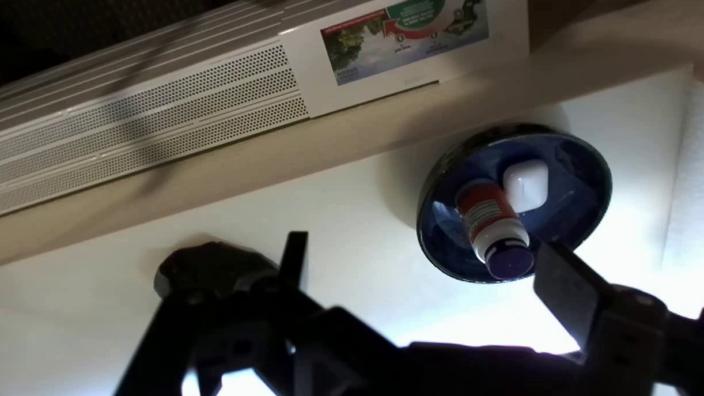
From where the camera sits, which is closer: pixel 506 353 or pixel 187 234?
pixel 506 353

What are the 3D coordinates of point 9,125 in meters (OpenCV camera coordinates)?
(-0.474, -0.100, 0.585)

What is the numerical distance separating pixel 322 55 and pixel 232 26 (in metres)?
0.17

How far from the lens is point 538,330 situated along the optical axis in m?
0.64

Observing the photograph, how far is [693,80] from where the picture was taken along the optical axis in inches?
15.02

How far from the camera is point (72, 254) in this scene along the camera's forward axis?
0.49 meters

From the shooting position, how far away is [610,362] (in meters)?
0.08

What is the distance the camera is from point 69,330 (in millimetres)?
575

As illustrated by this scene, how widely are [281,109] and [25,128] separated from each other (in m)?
0.35

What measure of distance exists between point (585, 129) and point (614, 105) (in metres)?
0.03

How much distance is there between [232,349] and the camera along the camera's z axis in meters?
0.11

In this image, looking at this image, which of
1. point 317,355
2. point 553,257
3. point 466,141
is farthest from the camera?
point 466,141

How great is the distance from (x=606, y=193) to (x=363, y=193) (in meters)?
0.24

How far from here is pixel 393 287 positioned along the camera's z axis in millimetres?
560

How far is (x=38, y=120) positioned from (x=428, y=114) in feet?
1.70

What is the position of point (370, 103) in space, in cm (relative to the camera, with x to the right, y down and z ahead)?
(2.6, -13.1, 58.8)

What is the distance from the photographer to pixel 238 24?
61.6 centimetres

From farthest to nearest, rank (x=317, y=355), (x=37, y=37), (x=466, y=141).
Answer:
1. (x=37, y=37)
2. (x=466, y=141)
3. (x=317, y=355)

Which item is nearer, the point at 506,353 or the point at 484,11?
the point at 506,353

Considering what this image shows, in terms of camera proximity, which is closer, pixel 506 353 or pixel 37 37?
pixel 506 353

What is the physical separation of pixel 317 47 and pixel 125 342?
48.5 centimetres

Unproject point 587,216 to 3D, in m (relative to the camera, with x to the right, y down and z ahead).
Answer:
(0.235, 0.019, 0.423)

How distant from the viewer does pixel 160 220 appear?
0.47 meters
